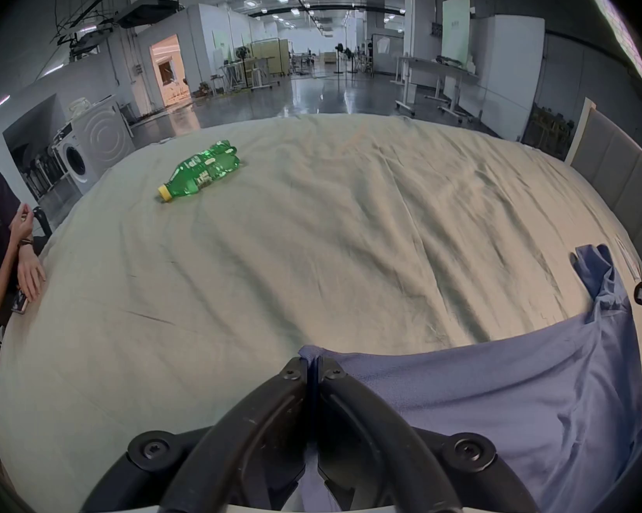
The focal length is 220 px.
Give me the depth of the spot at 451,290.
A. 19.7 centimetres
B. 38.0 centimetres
A

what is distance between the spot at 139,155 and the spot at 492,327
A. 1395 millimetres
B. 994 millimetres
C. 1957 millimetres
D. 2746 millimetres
B

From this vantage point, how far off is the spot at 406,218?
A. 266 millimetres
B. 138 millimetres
A

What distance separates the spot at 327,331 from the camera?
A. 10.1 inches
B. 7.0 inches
B

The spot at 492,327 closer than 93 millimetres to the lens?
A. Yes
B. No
B

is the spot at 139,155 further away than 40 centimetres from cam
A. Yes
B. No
A

